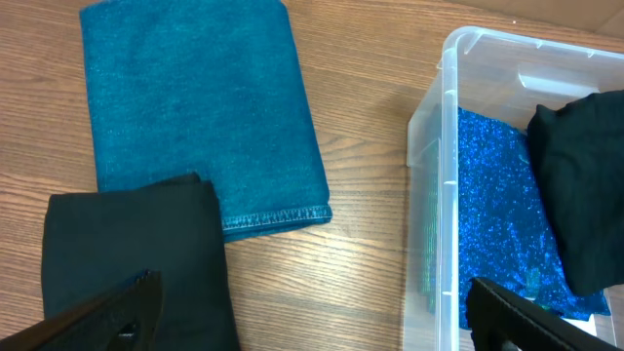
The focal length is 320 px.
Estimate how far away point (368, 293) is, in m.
0.339
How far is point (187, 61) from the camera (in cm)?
33.7
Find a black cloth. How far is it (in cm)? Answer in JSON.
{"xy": [120, 233], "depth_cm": 25.9}
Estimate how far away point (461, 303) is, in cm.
30.1
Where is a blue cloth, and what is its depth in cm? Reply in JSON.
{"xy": [200, 110], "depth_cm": 32.6}
